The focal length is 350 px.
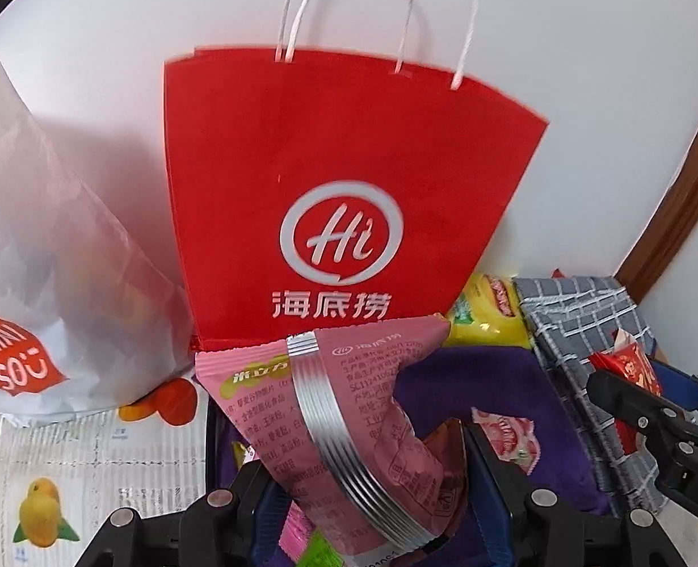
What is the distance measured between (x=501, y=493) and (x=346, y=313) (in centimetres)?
22.9

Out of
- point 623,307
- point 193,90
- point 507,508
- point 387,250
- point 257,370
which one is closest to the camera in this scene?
point 507,508

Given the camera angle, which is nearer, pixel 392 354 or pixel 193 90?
pixel 392 354

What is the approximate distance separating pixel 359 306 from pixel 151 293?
17.8 cm

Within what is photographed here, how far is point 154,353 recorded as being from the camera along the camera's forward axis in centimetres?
26.5

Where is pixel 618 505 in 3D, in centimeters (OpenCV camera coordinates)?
(28.2, 22.1, 22.5)

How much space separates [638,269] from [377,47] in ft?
1.920

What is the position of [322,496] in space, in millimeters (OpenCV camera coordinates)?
(-8, 55, 78)

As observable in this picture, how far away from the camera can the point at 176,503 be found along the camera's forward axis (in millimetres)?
211

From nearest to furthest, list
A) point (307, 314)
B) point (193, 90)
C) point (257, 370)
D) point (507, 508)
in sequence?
point (507, 508), point (257, 370), point (193, 90), point (307, 314)

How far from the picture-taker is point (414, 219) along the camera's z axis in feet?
0.780

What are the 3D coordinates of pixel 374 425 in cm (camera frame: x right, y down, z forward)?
(0.6, 3.4, 7.8)

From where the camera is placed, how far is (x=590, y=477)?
23.0cm

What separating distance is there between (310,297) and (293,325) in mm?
34

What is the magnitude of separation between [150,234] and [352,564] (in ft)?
1.075

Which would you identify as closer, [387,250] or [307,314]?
[387,250]

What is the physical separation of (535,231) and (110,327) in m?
0.489

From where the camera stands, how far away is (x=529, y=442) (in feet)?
0.917

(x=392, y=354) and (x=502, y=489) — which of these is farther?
(x=392, y=354)

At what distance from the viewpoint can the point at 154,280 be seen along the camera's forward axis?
0.886ft

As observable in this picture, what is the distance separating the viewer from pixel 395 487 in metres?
0.074

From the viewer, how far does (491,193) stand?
0.743 ft

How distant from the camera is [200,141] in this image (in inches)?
6.79
